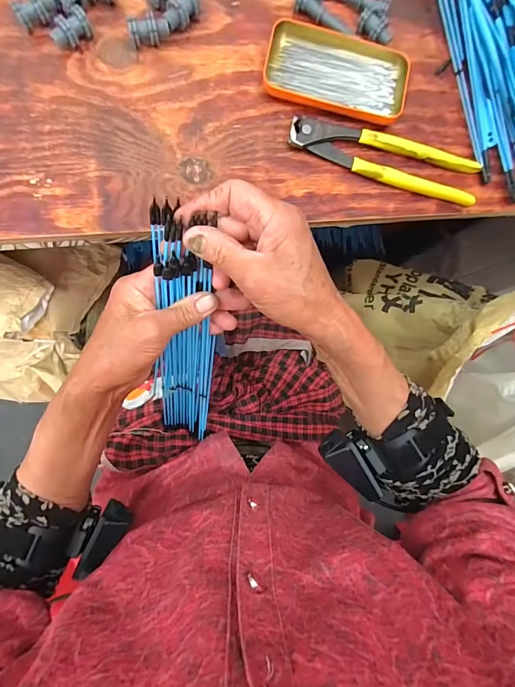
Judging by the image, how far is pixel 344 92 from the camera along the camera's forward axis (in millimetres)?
376

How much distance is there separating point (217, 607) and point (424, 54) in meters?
0.554

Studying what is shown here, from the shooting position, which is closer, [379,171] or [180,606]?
[180,606]

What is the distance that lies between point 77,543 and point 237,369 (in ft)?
0.976

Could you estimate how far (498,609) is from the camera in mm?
217

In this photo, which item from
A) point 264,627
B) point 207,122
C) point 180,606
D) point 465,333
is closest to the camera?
point 264,627

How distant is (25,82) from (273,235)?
31.5 centimetres

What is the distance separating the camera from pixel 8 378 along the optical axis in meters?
0.808

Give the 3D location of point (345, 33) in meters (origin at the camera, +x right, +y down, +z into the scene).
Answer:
(0.093, -0.329, 0.385)

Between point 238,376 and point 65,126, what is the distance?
1.182ft

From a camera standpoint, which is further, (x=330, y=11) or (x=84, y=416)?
(x=330, y=11)

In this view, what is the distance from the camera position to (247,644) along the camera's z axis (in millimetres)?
181

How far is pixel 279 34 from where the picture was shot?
14.57 inches

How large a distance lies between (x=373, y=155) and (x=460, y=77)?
135mm

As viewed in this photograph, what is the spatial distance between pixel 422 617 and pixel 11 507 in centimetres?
30.5

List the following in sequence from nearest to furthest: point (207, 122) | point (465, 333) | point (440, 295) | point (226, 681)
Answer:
1. point (226, 681)
2. point (207, 122)
3. point (465, 333)
4. point (440, 295)

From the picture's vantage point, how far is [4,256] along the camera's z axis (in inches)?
23.60

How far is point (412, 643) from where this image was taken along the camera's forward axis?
0.660 feet

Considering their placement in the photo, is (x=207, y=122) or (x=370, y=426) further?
(x=207, y=122)

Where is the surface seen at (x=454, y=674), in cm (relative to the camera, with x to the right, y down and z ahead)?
(9.7, 16.2, 18.0)

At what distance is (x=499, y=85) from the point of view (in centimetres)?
39.5

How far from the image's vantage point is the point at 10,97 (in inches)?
13.77

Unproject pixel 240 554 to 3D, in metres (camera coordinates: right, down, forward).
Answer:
(-0.012, 0.145, 0.251)
